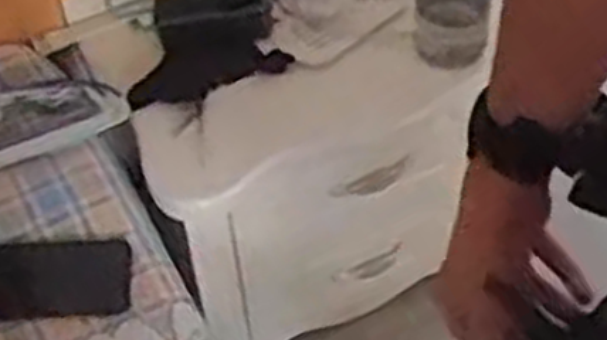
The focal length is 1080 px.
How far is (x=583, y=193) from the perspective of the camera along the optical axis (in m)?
0.57

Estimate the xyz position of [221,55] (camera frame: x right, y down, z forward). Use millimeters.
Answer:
(-98, -137, 1297)

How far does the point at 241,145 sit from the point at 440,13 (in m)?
0.27

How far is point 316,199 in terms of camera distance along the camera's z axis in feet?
4.17

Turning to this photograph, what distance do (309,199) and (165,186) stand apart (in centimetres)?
19.2

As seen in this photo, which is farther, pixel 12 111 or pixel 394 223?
pixel 394 223

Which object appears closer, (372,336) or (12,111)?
(12,111)

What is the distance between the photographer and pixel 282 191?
121.9cm

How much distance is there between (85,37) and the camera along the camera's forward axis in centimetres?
128.7

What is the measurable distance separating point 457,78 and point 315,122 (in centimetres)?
16.7

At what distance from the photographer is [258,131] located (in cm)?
118.2

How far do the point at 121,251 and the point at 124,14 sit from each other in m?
0.32

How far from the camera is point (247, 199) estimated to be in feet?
3.88

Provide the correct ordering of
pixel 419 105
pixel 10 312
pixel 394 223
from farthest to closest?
pixel 394 223 > pixel 419 105 > pixel 10 312

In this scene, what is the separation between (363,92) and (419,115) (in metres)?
0.07

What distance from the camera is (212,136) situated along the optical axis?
1.17 metres

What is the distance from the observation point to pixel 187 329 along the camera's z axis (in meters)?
1.08

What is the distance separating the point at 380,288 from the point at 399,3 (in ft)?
1.36

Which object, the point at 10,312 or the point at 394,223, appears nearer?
the point at 10,312

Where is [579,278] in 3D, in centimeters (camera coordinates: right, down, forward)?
(17.0, 6.7, 66.4)

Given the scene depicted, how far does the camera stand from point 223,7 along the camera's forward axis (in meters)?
1.29

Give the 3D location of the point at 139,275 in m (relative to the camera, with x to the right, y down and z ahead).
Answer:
(-0.167, 0.108, 1.113)

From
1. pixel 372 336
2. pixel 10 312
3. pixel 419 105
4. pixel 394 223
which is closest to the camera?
pixel 10 312
